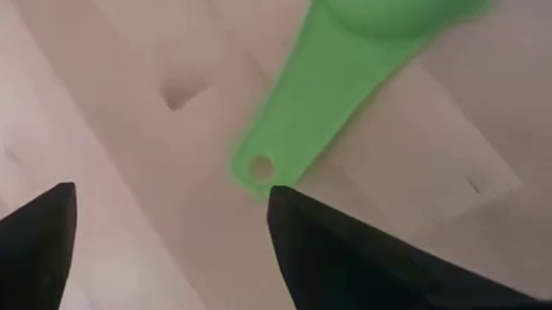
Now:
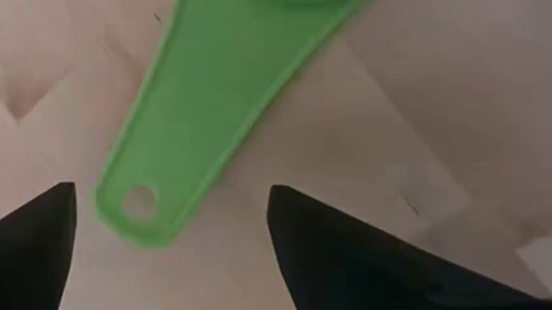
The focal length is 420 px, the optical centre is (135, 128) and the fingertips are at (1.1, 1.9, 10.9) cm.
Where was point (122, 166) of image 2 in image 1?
[252, 144]
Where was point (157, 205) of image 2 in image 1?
[274, 171]
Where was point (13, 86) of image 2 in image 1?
[174, 89]
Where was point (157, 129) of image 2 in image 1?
[279, 119]
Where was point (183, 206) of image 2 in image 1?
[294, 175]
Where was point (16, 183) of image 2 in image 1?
[167, 158]
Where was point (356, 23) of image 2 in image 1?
[430, 52]
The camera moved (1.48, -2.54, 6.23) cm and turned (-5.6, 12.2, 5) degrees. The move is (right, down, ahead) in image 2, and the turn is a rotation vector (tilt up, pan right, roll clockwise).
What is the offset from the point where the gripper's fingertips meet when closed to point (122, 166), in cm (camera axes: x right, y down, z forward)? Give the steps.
In image 1: (252, 144)
Lens distortion: small
Without the rotation = (252, 144) rotated by (5.6, -12.2, -5) degrees = (159, 97)
Disparity in y = 97 − 166 = -69 px
Pixels from centre = 97 − 128 = -31 px
Depth = (focal length × move down − pixels from centre × move ahead) ÷ disparity = (420 × (-2.54) − (-31) × 6.23) ÷ (-69) = (-1066.8 − (-193.13)) ÷ (-69) = -873.67 ÷ (-69) = 12.7 cm
Right of the camera = (x − centre x) × depth ÷ focal length = (122 − 135) × 12.7 ÷ 420 = -0.4 cm
Down from the camera = (y − centre y) × depth ÷ focal length = (166 − 128) × 12.7 ÷ 420 = 1.1 cm
From the fingertips = (right, down, depth) − fingertips = (-0.4, 1.1, 12.7) − (1.1, 1.9, 10.9) = (-1.5, -0.8, 1.8) cm
Between the fingers? no
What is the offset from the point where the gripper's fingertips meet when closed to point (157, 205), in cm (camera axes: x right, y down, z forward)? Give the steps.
In image 1: (274, 171)
Lens distortion: small
Without the rotation = (274, 171) rotated by (5.6, -12.2, -5) degrees = (181, 121)
Disparity in y = 121 − 205 = -84 px
Pixels from centre = 121 − 128 = -7 px
Depth = (focal length × move down − pixels from centre × move ahead) ÷ disparity = (420 × (-2.54) − (-7) × 6.23) ÷ (-84) = (-1066.8 − (-43.61)) ÷ (-84) = -1023.19 ÷ (-84) = 12.2 cm
Right of the camera = (x − centre x) × depth ÷ focal length = (157 − 135) × 12.2 ÷ 420 = 0.6 cm
Down from the camera = (y − centre y) × depth ÷ focal length = (205 − 128) × 12.2 ÷ 420 = 2.2 cm
From the fingertips = (right, down, depth) − fingertips = (0.6, 2.2, 12.2) − (1.1, 1.9, 10.9) = (-0.5, 0.3, 1.3) cm
Between the fingers? maybe
